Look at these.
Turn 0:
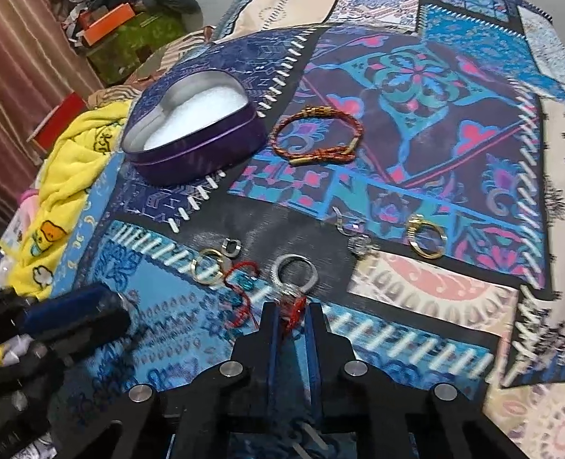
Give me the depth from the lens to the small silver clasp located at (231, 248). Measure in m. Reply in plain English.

The depth of the small silver clasp located at (231, 248) is 0.151 m.

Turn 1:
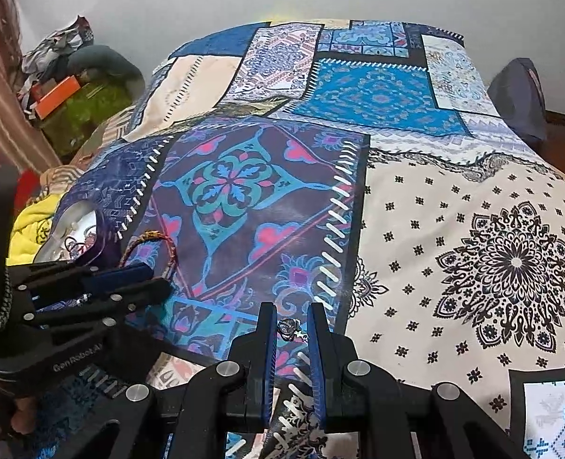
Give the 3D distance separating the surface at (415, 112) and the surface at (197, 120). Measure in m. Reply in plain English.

From the surface at (415, 112) to the surface at (197, 120) it is 0.313 m.

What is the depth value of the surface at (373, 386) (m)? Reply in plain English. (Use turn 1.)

The scene depth at the surface at (373, 386) is 0.067 m.

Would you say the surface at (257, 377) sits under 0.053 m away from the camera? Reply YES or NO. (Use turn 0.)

NO.

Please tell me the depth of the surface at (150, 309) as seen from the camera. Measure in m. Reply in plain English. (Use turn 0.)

The distance between the lens and the surface at (150, 309) is 0.136 m.

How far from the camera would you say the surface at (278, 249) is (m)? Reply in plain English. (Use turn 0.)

The distance from the camera to the surface at (278, 249) comes out to 0.146 m.

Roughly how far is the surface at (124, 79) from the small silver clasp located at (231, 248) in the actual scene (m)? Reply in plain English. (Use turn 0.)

A straight line from the surface at (124, 79) to the small silver clasp located at (231, 248) would be 1.730 m long.

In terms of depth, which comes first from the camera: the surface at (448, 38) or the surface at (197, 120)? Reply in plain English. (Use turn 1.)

Of the surface at (448, 38) and the surface at (197, 120), the shallower in depth is the surface at (197, 120).

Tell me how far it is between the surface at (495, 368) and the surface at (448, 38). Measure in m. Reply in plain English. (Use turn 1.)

Between the surface at (495, 368) and the surface at (448, 38), the distance is 0.683 m.

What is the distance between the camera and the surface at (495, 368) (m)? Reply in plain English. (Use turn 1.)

The camera sees the surface at (495, 368) at a depth of 0.090 m.

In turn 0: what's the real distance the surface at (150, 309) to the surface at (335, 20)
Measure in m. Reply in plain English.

The surface at (150, 309) and the surface at (335, 20) are 0.550 m apart.

